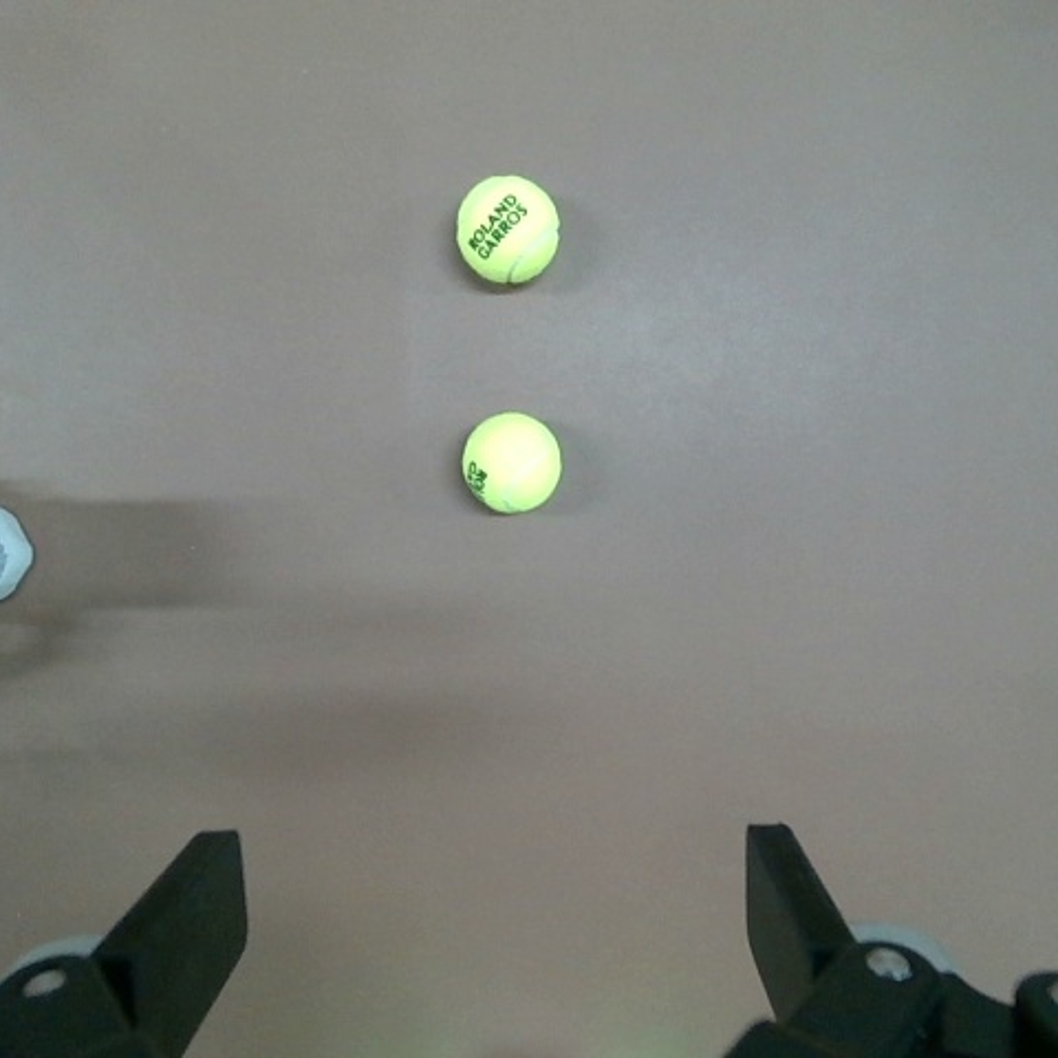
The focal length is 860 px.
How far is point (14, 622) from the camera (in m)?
0.616
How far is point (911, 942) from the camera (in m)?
0.662
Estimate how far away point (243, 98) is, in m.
0.590
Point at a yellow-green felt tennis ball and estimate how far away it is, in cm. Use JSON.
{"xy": [510, 452], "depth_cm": 56.0}
